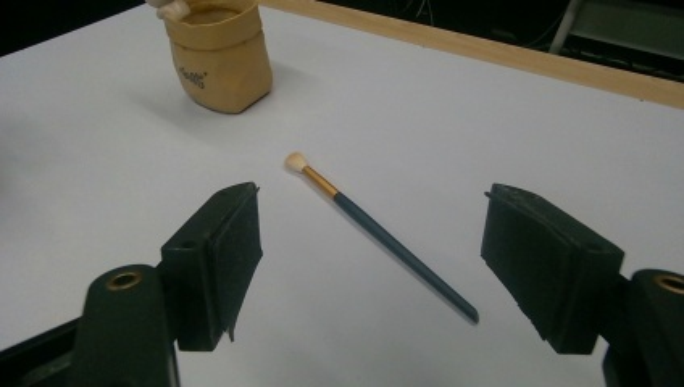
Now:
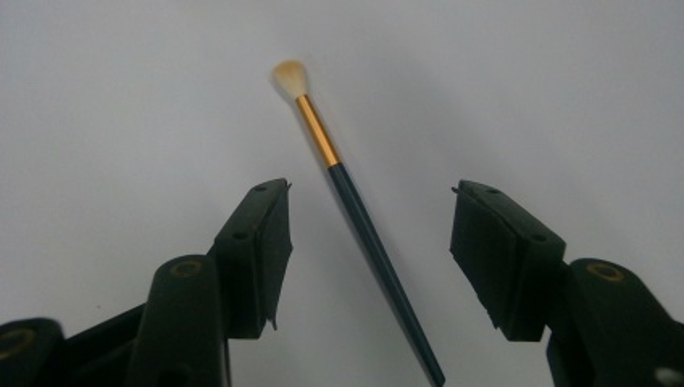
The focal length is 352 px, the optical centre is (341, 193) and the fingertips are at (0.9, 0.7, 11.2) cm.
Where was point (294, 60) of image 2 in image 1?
[296, 153]
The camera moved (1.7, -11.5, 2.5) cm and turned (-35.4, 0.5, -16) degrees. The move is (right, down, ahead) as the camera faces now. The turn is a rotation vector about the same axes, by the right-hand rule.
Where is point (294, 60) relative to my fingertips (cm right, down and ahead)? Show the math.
Match in image 1: (296, 153)
Lens distortion: small
With the camera's turn undone = (296, 153) rotated by (35.4, -0.5, 16) degrees = (332, -137)
Disparity in y = -137 − 60 = -197 px
Pixels from centre = -137 − 193 = -330 px
Depth = (focal length × move down − pixels from centre × move ahead) / disparity = (352 × (-11.5) − (-330) × 2.5) / (-197) = (-4048 − (-825)) / (-197) = -3223 / (-197) = 16.4 cm
Right of the camera = (x − centre x) × depth / focal length = (294 − 341) × 16.4 / 352 = -2.2 cm
Down from the camera = (y − centre y) × depth / focal length = (60 − 193) × 16.4 / 352 = -6.2 cm
Offset = (right, down, depth) − fingertips = (-2.2, -6.2, 16.4) − (0.9, 0.7, 11.2) = (-3.1, -6.9, 5.2) cm
If I closed now, would that point be between the fingertips? no
